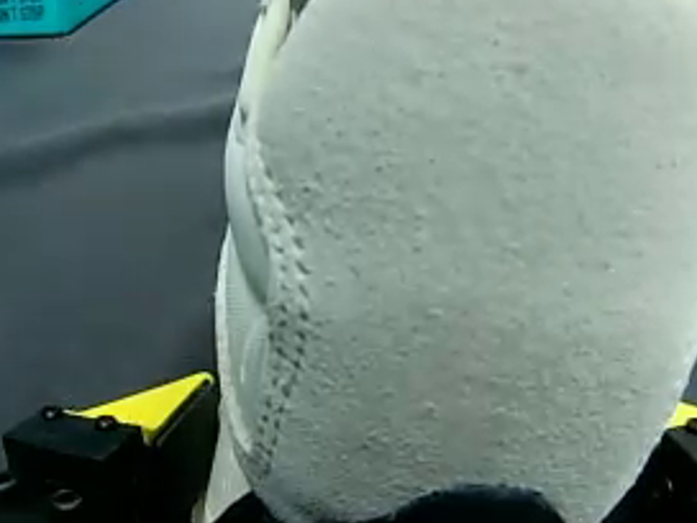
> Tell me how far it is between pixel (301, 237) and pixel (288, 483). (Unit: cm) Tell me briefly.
Taking depth into account, pixel (301, 237) and pixel (288, 483) are 3.4 cm apart.
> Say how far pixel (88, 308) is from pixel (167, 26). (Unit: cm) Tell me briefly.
Between pixel (88, 308) and pixel (167, 26), the distance is 26.0 cm.
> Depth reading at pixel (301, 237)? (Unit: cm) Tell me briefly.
The camera sees pixel (301, 237) at a depth of 5.8 cm.
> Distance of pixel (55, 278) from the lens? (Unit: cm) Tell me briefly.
The depth of pixel (55, 278) is 15.8 cm.
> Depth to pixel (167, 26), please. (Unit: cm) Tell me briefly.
The depth of pixel (167, 26) is 33.7 cm.
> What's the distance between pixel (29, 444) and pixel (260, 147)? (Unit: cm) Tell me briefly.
The vector from pixel (29, 444) to pixel (260, 147) has a length of 5.6 cm.
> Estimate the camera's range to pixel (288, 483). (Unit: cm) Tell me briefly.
The depth of pixel (288, 483) is 6.7 cm.
